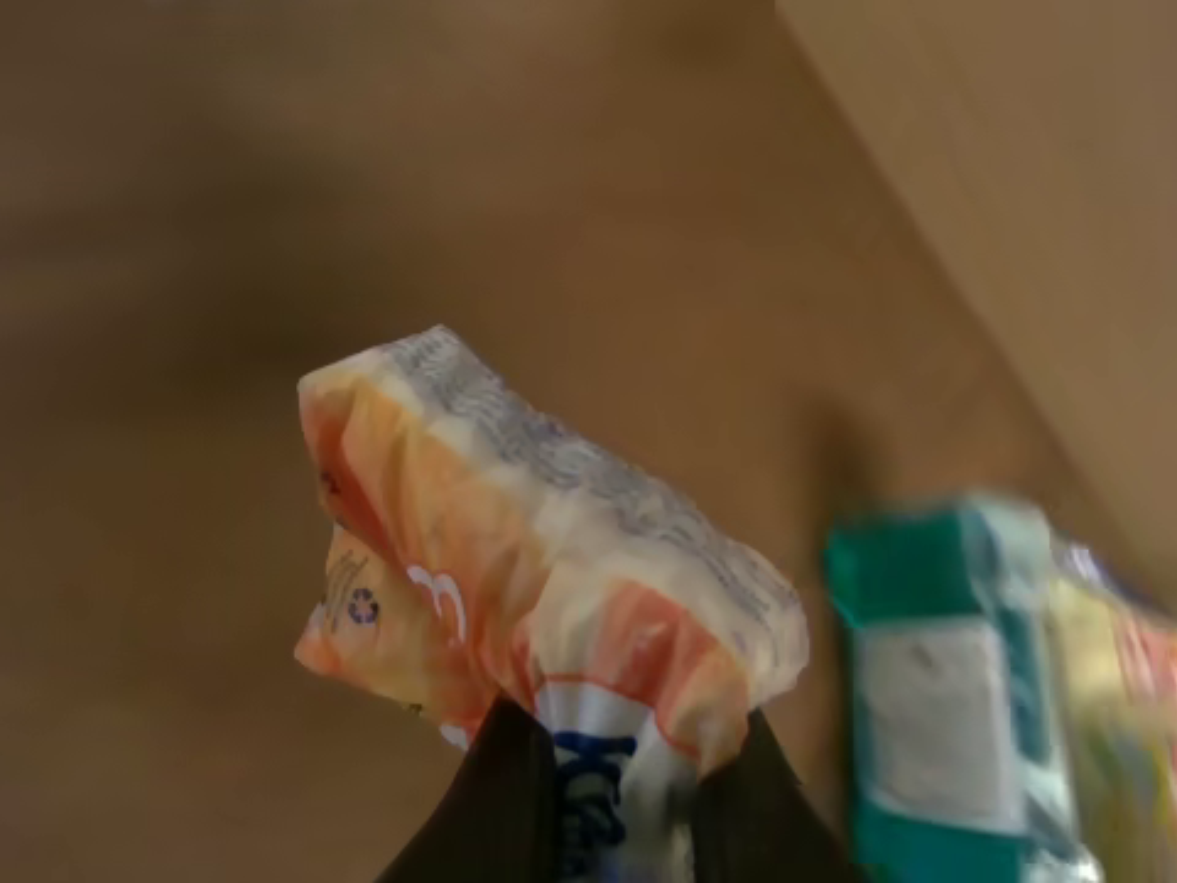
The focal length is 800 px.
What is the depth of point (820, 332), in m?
0.333
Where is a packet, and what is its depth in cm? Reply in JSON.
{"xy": [545, 587], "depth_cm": 7.7}
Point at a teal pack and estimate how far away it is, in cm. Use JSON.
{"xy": [964, 795], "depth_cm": 22.8}
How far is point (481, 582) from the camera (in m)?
0.082
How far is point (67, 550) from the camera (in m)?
0.200
